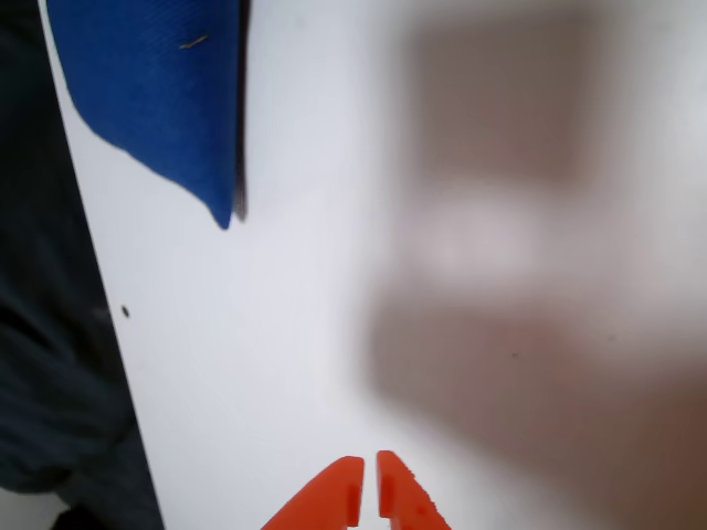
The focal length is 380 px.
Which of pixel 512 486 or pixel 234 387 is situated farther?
pixel 234 387

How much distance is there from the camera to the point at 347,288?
144 mm

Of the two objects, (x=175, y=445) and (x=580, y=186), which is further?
(x=175, y=445)

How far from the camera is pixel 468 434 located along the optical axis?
137 millimetres

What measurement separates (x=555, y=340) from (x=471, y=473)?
0.214 ft

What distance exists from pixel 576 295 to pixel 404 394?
71 mm

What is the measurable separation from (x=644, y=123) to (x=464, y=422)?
0.340ft

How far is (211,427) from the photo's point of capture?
0.781ft

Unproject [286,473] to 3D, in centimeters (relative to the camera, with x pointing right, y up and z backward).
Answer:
(-3.5, -11.1, -21.0)

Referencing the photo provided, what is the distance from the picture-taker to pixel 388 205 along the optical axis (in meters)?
0.123

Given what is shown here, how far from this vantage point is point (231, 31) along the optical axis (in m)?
0.118

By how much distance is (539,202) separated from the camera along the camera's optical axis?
10.0 centimetres

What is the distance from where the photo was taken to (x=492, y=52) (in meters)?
0.094

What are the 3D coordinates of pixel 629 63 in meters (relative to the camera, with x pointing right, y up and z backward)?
(0.060, 0.045, -0.082)

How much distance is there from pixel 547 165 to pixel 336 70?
6.7 centimetres

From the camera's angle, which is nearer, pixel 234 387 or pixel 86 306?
pixel 234 387

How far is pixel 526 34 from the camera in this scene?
0.293 feet
